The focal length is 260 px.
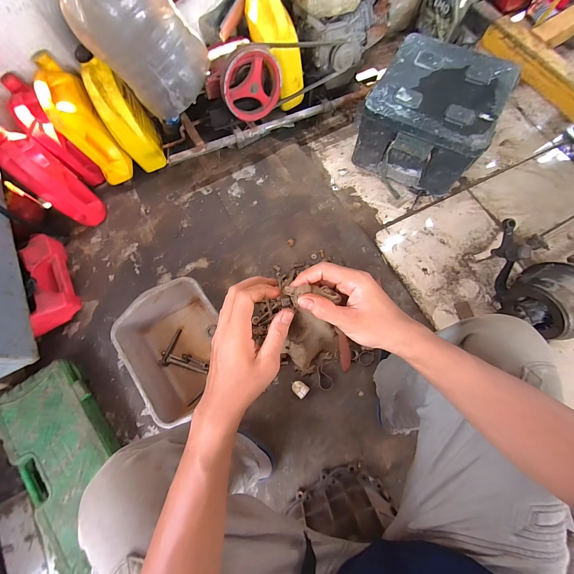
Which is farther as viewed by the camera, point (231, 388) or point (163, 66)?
point (163, 66)

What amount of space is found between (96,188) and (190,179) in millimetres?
346

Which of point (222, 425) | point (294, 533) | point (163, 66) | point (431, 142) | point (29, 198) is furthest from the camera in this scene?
point (29, 198)

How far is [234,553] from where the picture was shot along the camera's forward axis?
291 millimetres

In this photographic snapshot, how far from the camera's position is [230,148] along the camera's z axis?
3.324 feet

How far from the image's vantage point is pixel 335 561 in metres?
0.332

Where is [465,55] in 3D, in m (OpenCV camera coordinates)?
(0.546, -0.709, 0.808)

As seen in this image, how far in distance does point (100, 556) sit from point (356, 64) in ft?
4.122

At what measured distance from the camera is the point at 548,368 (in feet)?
0.965

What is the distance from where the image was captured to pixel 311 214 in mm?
904

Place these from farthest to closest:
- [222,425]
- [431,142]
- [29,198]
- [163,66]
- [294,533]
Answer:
[29,198] → [431,142] → [163,66] → [294,533] → [222,425]

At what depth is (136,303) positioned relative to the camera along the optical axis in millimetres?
713

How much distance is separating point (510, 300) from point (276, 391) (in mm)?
688

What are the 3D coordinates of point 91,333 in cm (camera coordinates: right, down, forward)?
(-61.6, 14.7, 82.9)

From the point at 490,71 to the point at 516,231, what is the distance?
0.500 m

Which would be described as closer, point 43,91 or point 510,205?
point 43,91

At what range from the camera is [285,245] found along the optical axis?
87.7 centimetres

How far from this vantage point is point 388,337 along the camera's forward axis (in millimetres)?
267

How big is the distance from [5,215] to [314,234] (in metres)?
0.881

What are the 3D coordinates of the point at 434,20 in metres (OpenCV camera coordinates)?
(0.592, -1.074, 1.060)

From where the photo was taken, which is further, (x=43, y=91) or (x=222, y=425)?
(x=43, y=91)

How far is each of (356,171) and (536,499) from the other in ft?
3.142

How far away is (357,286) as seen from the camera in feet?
0.870
